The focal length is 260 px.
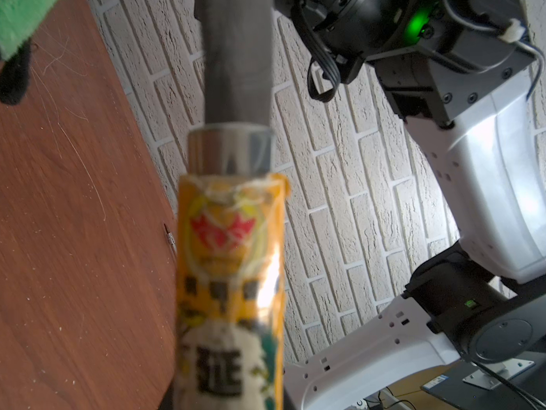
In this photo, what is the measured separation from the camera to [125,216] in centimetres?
33.7

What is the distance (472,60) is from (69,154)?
14.14 inches

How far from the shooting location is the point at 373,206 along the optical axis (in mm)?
628

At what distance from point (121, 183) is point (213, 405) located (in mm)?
389

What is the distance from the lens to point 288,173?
1.943 ft

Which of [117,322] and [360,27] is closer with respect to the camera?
[360,27]

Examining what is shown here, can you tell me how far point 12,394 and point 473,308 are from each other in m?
0.39

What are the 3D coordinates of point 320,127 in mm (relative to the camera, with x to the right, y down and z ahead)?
(93, -150, 580)

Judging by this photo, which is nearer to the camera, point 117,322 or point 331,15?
point 331,15

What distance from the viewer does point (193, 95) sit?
535 mm

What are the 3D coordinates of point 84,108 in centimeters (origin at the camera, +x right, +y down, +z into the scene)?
(-25.7, -12.3, 32.2)

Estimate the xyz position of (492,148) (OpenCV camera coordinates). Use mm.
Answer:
(160, -39, 231)

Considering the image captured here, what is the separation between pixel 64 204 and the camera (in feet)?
0.76

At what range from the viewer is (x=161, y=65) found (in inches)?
20.23

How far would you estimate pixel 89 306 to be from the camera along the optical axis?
8.74 inches

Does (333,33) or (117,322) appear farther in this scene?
(117,322)

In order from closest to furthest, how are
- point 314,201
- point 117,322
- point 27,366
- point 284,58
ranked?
1. point 27,366
2. point 117,322
3. point 284,58
4. point 314,201

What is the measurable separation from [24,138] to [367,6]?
0.29 m

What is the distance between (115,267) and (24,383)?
0.469 ft

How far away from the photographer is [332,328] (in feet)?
2.25

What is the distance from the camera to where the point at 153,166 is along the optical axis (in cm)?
50.3

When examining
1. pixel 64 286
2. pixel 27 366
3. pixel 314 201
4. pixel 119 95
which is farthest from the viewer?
pixel 314 201

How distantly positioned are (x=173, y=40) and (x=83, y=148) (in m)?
0.32
